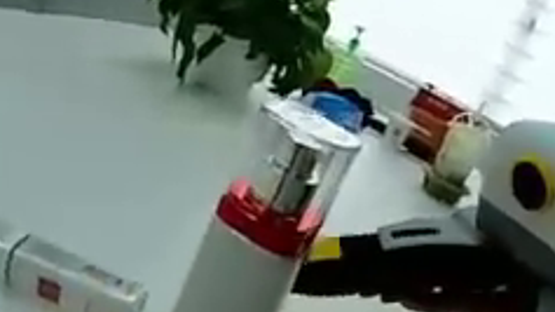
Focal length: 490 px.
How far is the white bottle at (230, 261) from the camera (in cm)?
20.1
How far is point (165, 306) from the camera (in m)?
0.329
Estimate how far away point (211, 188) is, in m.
0.536
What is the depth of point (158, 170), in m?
0.526
